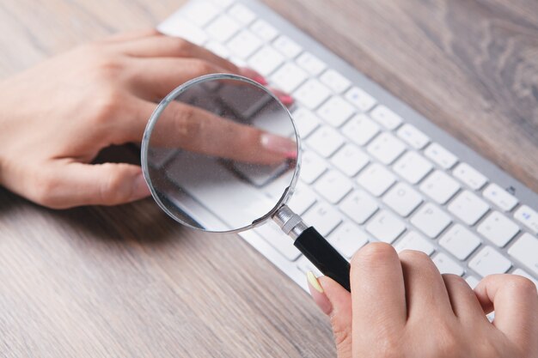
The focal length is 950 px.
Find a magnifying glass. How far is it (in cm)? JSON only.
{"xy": [231, 163], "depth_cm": 43.5}
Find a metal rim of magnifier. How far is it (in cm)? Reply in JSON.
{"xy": [171, 99], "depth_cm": 43.8}
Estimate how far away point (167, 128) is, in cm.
43.9
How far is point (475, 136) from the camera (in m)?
0.489
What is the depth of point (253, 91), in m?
0.431
